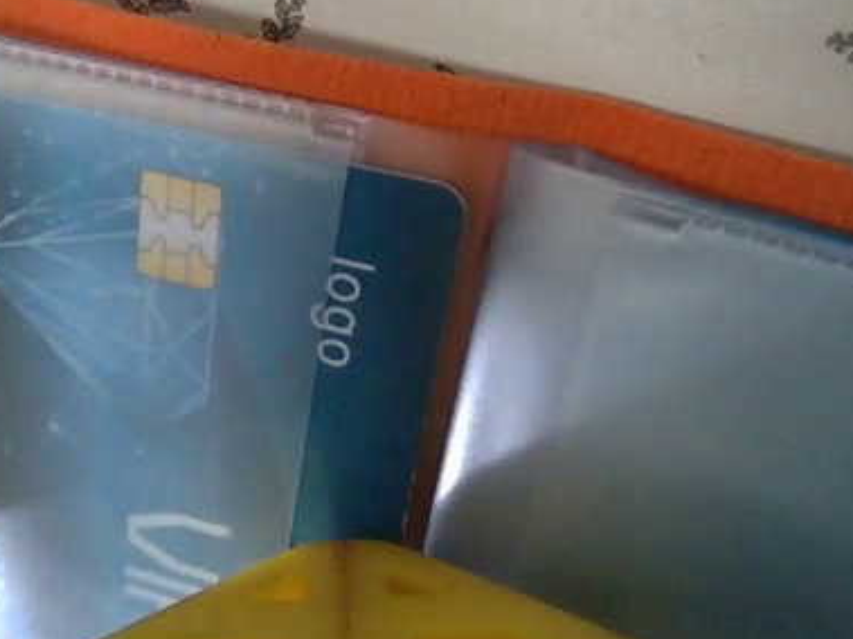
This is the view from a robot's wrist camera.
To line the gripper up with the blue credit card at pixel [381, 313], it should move 3 mm right and 32 mm up.
